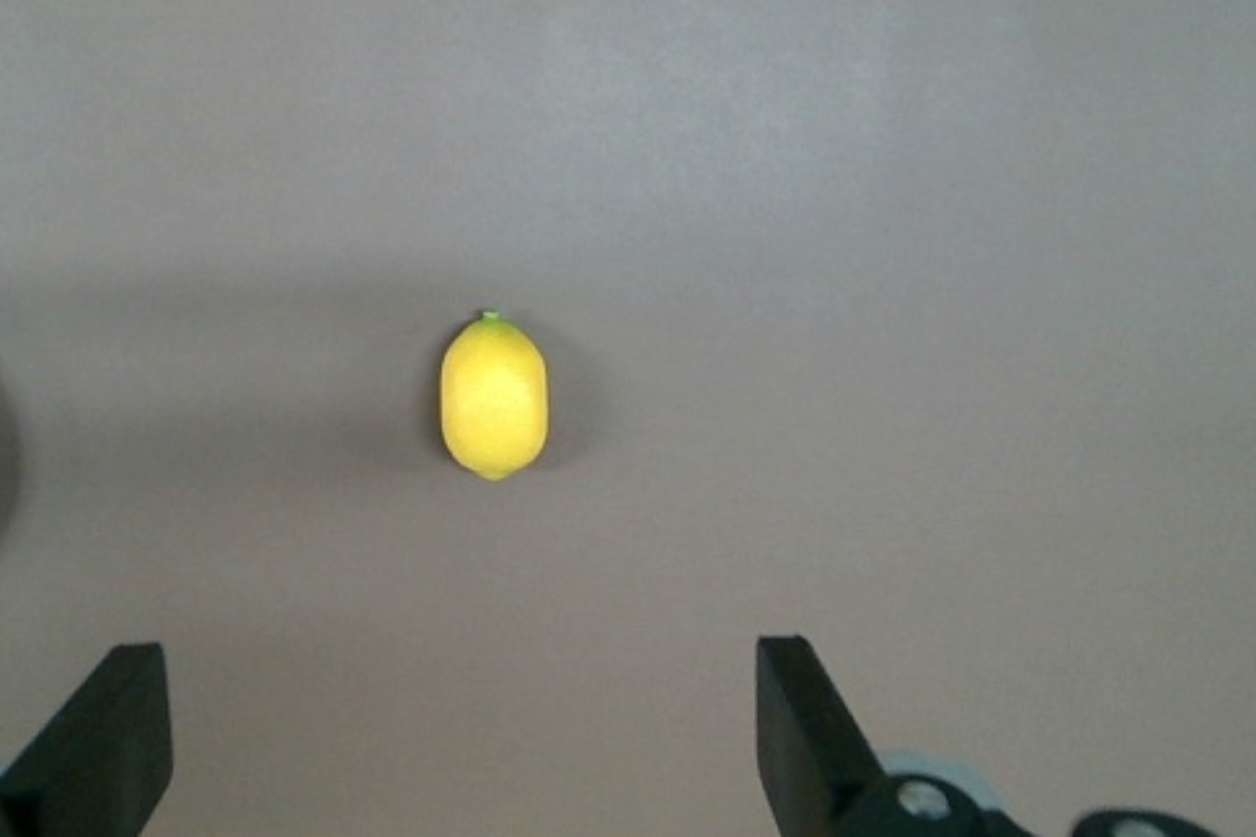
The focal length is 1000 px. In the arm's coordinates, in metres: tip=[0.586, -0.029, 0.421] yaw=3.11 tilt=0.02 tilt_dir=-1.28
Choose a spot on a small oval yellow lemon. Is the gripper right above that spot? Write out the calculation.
Small oval yellow lemon: at (492, 381)
Going straight down, the gripper lands at: (509, 327)
Offset right in the picture ≈ -0.009 m
Offset up in the picture ≈ -0.025 m
Picture right, in the arm's axes = (cos(yaw), sin(yaw)) = (cos(3.11), sin(3.11)) = (-1.000, 0.032)
Picture up, in the arm's axes = (-sin(yaw), cos(yaw)) = (-0.032, -1.000)
Move = offset right × picture right + offset up × picture up = -0.009 × (-1.000, 0.032) + (-0.025) × (-0.032, -1.000) = (0.010, 0.025) m
Target = tip + move = (0.586, -0.029) + (0.010, 0.025) = (0.596, -0.004) m
Distance to move = √(0.010² + 0.025²) = 0.027 m
Lined up (within 0.02 m)? 0.027 ≥ 0.02, so no
